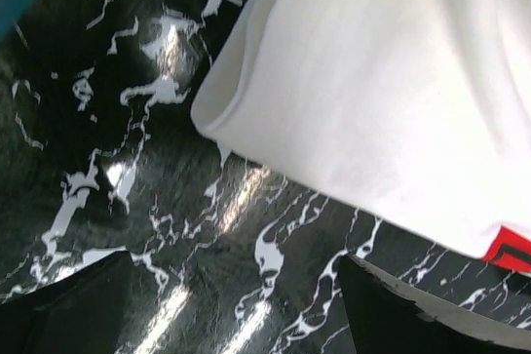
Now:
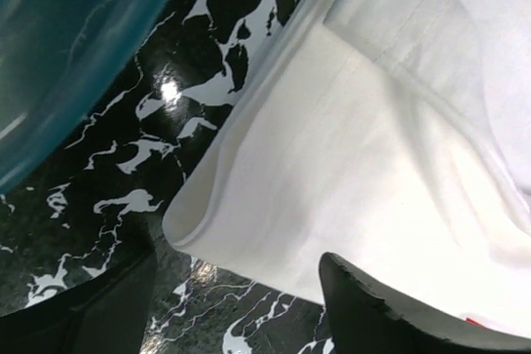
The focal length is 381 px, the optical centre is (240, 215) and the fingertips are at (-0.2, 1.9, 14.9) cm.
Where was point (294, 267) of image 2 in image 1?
[326, 162]
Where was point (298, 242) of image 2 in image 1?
[329, 136]
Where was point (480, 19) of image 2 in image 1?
out of view
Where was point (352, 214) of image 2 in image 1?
[385, 104]
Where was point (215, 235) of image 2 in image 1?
[245, 127]
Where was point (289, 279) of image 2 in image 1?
[322, 176]
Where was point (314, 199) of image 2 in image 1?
[345, 87]
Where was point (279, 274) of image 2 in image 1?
[311, 171]
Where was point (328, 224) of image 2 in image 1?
[360, 116]
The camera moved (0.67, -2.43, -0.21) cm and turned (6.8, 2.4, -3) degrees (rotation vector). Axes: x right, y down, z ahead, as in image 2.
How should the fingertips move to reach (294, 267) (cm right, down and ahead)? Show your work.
Same point in image 1: (326, 162)
Lens distortion: small
Without the rotation = (326, 162) rotated by (-6.8, -2.4, 3) degrees = (310, 212)
Shift in y = 212 − 267 = -55 px
Pixels from centre = 212 − 215 = -3 px
Depth = (focal length × move down − pixels from centre × move ahead) / shift = (381 × (-2.43) − (-3) × (-0.21)) / (-55) = (-925.83 − 0.63) / (-55) = -926.46 / (-55) = 16.8 cm
Right of the camera = (x − centre x) × depth / focal length = (294 − 240) × 16.8 / 381 = 2.4 cm
Down from the camera = (y − centre y) × depth / focal length = (267 − 215) × 16.8 / 381 = 2.3 cm
From the fingertips = (right, down, depth) − fingertips = (2.4, 2.3, 16.8) − (-0.2, 1.9, 14.9) = (2.6, 0.4, 1.9) cm
Between the fingers? maybe
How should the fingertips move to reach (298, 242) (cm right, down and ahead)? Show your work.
Same point in image 1: (329, 136)
Lens distortion: small
Without the rotation = (329, 136) rotated by (-6.8, -2.4, 3) degrees = (314, 187)
Shift in y = 187 − 242 = -55 px
Pixels from centre = 187 − 215 = -28 px
Depth = (focal length × move down − pixels from centre × move ahead) / shift = (381 × (-2.43) − (-28) × (-0.21)) / (-55) = (-925.83 − 5.88) / (-55) = -931.71 / (-55) = 16.9 cm
Right of the camera = (x − centre x) × depth / focal length = (298 − 240) × 16.9 / 381 = 2.6 cm
Down from the camera = (y − centre y) × depth / focal length = (242 − 215) × 16.9 / 381 = 1.2 cm
From the fingertips = (right, down, depth) − fingertips = (2.6, 1.2, 16.9) − (-0.2, 1.9, 14.9) = (2.8, -0.7, 2.0) cm
Between the fingers? no
